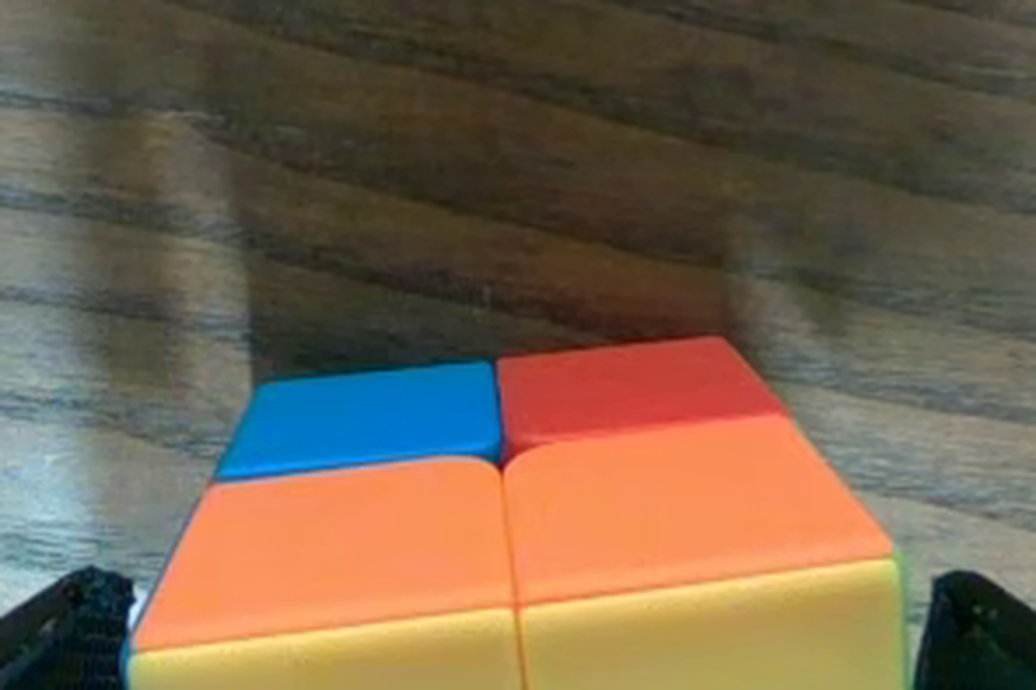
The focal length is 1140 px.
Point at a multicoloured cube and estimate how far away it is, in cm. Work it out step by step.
Position in the image: (519, 639)
Edge pixels: (152, 600), (901, 600)
Apparent size = 901 - 152 = 749 px
True size ≈ 5.1 cm
Depth = focal length · true size / apparent size = 1140 · 5.1 / 749 = 7.8 cm
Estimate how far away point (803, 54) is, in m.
0.115
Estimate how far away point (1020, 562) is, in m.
0.126
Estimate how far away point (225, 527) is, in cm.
8.8
